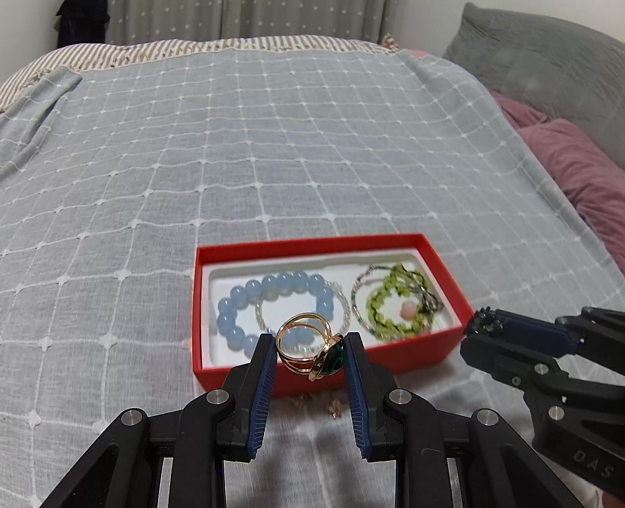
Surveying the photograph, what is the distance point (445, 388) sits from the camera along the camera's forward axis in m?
0.181

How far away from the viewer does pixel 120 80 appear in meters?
0.457

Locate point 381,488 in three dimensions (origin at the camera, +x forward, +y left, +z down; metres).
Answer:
(0.126, -0.043, 0.142)

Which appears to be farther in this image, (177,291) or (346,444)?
(177,291)

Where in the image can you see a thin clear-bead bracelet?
[344,305]

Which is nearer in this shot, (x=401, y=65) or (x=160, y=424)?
(x=160, y=424)

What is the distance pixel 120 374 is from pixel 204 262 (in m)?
0.106

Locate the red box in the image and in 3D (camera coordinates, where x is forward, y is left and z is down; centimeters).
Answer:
(297,250), at (19.7, 1.0, -0.7)

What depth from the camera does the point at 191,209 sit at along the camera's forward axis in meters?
0.288

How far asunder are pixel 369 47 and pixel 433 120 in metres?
0.317

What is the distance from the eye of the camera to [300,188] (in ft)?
1.116

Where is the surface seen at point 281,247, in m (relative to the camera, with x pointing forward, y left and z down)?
(0.193, 0.021, -0.009)

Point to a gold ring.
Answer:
[309, 348]

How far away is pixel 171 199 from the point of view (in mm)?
292

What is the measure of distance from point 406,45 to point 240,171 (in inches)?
90.01

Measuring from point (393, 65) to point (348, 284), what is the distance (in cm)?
64.7

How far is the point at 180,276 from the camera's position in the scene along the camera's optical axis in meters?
0.220

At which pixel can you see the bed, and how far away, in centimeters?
(274, 137), 39.9 centimeters

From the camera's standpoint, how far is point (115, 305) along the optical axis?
18.9cm

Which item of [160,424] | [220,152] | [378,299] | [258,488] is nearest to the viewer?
[160,424]

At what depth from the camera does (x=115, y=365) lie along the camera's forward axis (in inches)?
6.06
